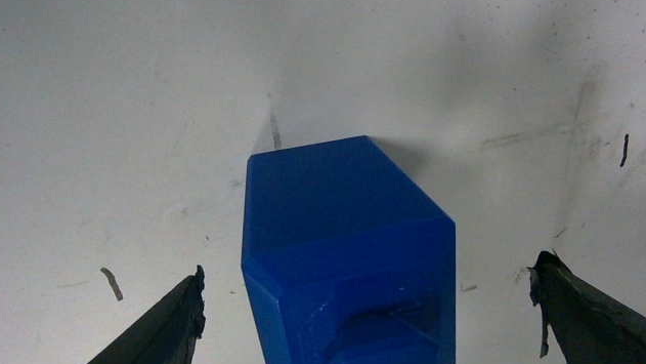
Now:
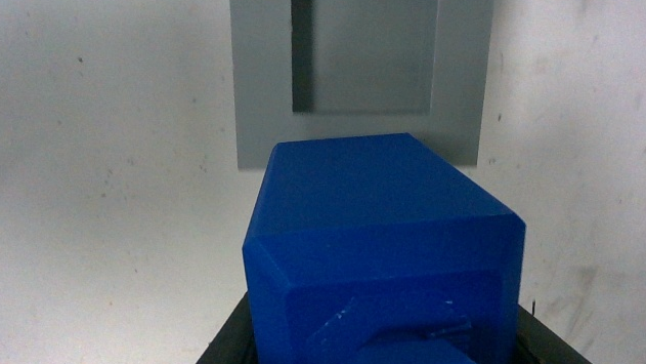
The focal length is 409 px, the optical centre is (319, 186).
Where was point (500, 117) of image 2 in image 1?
out of view
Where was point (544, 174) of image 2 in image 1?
out of view
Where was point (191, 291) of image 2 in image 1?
[45, 174]
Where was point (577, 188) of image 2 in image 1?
out of view
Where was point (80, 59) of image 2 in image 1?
out of view
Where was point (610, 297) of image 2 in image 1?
out of view
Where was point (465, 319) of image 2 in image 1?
on the gripper
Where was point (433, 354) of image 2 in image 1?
on the gripper
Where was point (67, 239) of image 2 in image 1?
out of view
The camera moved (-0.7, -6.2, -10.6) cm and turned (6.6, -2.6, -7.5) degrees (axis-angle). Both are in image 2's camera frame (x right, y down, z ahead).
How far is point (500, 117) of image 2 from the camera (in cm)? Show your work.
Match in image 1: out of view, so can't triangulate
Depth by eye ≈ 23.2 cm
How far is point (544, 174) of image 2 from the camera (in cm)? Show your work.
Match in image 1: out of view, so can't triangulate
Depth by eye ≈ 24.3 cm
